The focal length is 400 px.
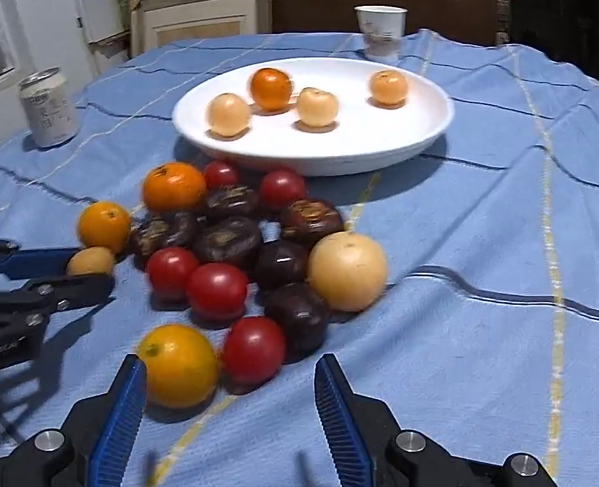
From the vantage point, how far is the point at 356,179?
30.7cm

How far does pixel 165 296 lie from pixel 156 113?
1.053 ft

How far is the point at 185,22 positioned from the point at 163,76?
42.64 inches

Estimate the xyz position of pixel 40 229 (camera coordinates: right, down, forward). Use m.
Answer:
(-0.206, -0.013, 0.277)

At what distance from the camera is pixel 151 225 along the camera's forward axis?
24.1 cm

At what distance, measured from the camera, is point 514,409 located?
157 mm

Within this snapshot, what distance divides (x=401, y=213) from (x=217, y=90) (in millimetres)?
253

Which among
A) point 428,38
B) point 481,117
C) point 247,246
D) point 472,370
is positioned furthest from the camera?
point 428,38

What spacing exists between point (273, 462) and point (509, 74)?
2.029ft

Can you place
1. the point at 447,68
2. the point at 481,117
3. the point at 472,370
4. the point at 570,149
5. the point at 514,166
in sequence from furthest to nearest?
1. the point at 447,68
2. the point at 481,117
3. the point at 570,149
4. the point at 514,166
5. the point at 472,370

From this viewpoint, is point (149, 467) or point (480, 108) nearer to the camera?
point (149, 467)

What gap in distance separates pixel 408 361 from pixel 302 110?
0.799 feet

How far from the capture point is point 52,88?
0.376 m

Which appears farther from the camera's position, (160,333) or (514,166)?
(514,166)

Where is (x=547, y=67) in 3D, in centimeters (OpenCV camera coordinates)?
(45.5, -31.1, 57.2)

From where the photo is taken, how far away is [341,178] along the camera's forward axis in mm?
308

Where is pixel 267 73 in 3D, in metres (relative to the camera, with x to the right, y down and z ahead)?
(-0.027, -0.169, 0.377)

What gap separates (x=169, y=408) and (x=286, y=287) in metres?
0.078

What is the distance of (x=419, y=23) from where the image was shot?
48.24 inches

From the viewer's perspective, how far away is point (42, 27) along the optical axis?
3.777ft

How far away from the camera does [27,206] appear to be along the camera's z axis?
0.307 meters

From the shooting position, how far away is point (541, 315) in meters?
0.196

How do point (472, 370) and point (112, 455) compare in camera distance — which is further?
point (472, 370)
